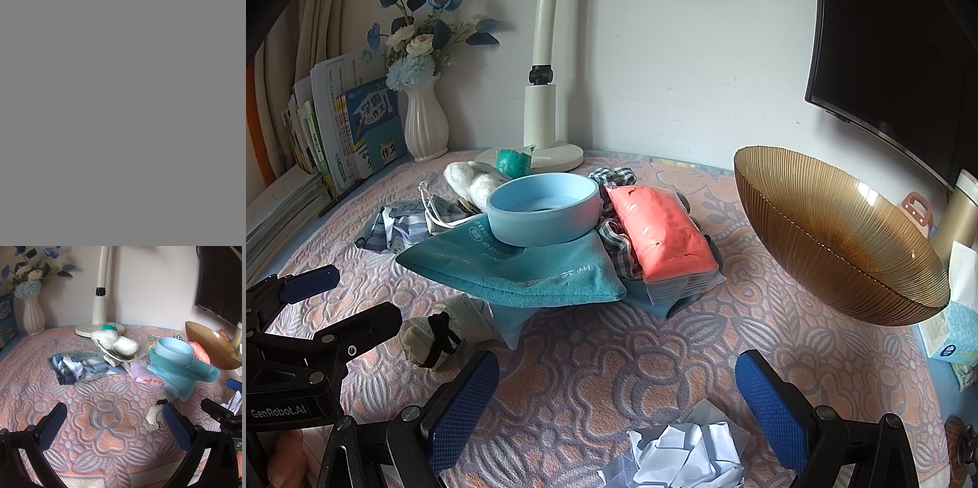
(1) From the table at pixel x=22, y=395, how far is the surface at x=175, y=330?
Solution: 60 centimetres.
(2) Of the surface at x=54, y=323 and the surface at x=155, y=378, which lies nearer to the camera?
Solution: The surface at x=155, y=378.
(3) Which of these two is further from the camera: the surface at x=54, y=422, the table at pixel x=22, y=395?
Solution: The table at pixel x=22, y=395.
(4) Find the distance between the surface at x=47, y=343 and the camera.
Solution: 26 centimetres.
